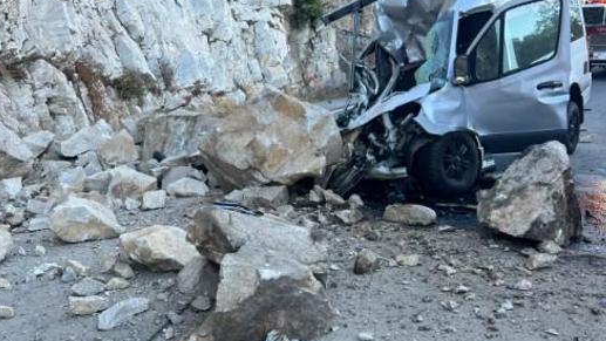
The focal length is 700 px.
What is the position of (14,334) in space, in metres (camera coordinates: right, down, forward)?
(-1.49, 0.85, 3.63)

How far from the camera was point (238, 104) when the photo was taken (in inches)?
225

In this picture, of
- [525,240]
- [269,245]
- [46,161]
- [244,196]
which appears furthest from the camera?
[46,161]

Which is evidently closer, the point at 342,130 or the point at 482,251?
the point at 482,251

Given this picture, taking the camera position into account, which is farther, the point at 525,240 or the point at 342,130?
the point at 342,130

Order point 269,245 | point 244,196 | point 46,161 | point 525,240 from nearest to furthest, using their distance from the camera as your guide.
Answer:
point 269,245, point 525,240, point 244,196, point 46,161

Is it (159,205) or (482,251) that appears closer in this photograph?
(482,251)

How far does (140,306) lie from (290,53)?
3.19 m

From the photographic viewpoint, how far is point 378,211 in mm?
5916

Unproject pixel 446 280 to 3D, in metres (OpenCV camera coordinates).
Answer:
(0.87, 0.67, 4.27)

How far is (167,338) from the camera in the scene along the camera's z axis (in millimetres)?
3664

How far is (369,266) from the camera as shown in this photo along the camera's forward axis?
4.40 m

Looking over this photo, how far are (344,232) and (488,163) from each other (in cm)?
174

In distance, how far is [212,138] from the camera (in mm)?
5976

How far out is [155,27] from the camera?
18.4ft

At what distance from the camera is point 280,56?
619cm

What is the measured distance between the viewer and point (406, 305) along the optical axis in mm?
3939

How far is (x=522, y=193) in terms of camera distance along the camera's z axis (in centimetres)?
463

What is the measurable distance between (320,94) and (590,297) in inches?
132

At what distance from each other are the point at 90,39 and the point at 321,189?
2784mm

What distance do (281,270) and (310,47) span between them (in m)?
3.60

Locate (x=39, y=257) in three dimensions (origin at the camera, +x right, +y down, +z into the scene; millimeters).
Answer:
(-1794, 590, 4768)

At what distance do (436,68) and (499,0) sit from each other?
80 cm
